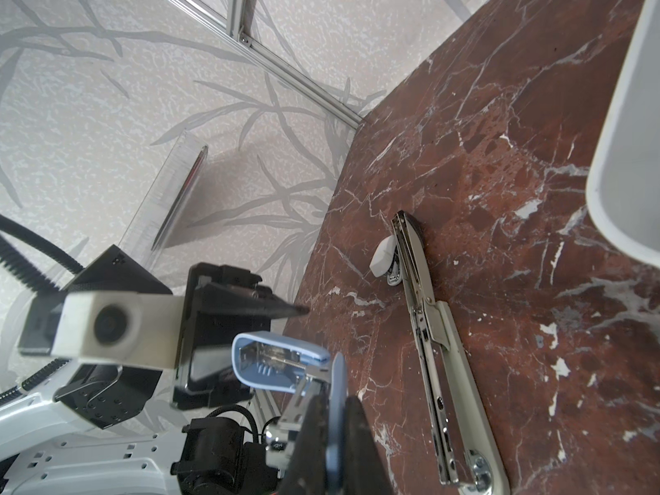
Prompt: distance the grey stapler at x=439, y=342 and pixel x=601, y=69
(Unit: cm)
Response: Around 25.6 cm, point to point.

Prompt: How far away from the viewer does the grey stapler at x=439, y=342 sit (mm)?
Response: That's 247 mm.

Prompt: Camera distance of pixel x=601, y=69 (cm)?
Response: I'd say 23.4 cm.

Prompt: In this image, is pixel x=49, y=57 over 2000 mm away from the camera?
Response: No.

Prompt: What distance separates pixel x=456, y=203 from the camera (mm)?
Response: About 328 mm from the camera.

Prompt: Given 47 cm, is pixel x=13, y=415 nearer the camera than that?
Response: Yes.

